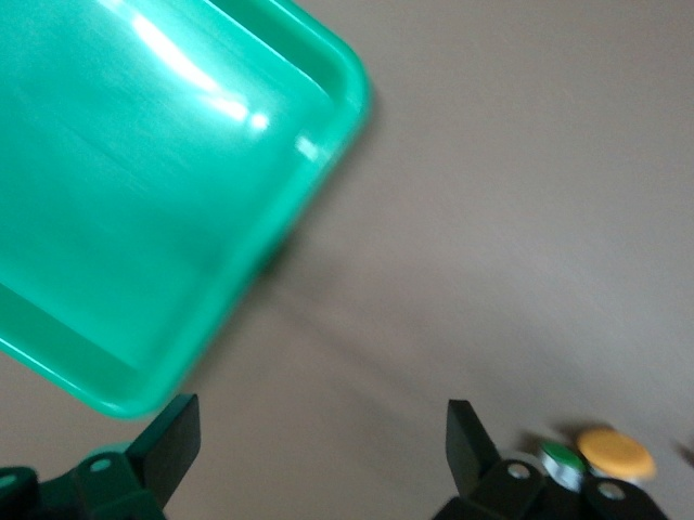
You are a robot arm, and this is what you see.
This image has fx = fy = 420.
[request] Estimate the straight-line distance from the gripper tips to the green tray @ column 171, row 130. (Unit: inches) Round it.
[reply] 7 inches
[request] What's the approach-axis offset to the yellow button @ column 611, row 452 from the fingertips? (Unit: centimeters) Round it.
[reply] 9 centimeters
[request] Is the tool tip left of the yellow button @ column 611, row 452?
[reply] yes
